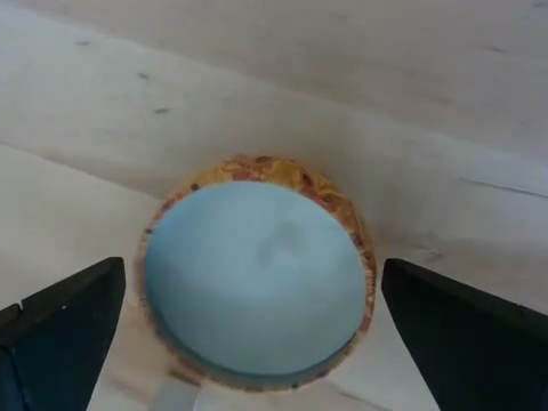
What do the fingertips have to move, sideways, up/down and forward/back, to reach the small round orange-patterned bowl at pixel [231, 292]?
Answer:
Left by 0.008 meters / down by 0.005 meters / back by 0.002 meters.
